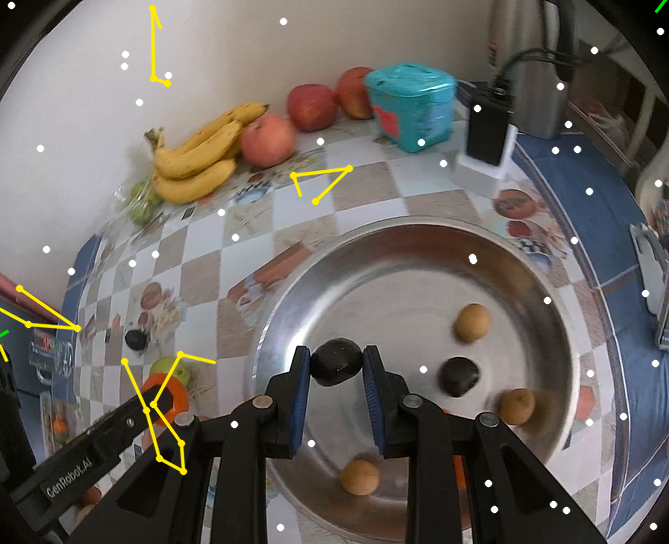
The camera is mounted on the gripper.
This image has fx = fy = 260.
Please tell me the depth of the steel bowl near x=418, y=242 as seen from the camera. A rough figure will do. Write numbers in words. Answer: Seven inches
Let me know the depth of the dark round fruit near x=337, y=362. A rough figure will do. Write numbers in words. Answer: Five inches
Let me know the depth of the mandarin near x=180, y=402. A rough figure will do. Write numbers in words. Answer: Five inches
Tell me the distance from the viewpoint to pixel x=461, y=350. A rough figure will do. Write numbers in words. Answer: Seven inches
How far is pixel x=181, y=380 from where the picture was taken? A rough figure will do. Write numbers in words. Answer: Eight inches
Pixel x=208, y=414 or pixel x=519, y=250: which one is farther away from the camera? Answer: Pixel x=208, y=414
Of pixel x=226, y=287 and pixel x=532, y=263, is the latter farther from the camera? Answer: No
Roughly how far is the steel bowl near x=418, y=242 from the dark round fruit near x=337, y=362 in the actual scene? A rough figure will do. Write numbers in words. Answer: Five inches
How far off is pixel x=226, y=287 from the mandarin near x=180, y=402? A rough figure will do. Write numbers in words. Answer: Five inches
